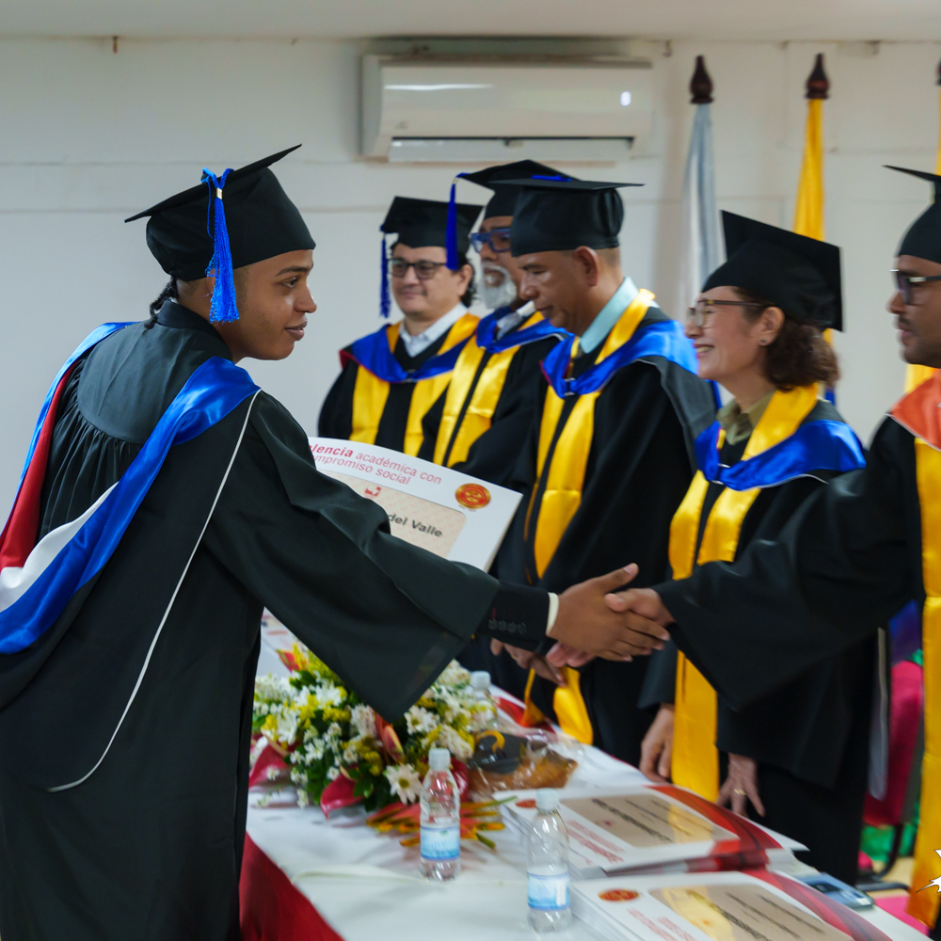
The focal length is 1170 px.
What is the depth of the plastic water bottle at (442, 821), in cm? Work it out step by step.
Endpoints: (438, 747), (441, 879)
True size ≈ 21.6 cm
Size in the image = sqrt((441 - 438)^2 + (879 - 747)^2) = 132 px
Depth = focal length * true size / size in the image = 1170 * 21.6 / 132 = 191.5 cm
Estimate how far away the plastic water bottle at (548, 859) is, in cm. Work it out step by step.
Endpoints: (547, 788), (549, 931)
True size ≈ 20.8 cm
Size in the image = sqrt((549 - 547)^2 + (931 - 788)^2) = 143 px
Depth = focal length * true size / size in the image = 1170 * 20.8 / 143 = 170.2 cm
